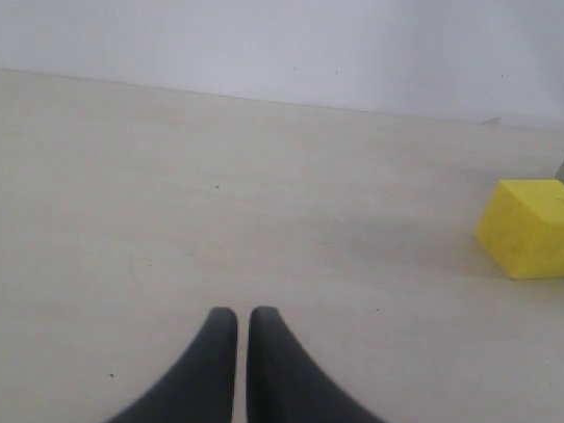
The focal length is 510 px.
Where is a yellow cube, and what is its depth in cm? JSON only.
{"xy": [530, 229], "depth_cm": 40.6}
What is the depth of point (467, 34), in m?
0.639
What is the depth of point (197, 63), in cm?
65.9
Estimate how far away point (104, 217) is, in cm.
43.2
